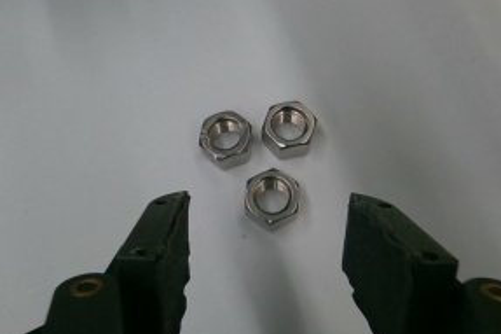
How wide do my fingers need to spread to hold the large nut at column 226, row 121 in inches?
I'd say 0.9 inches.
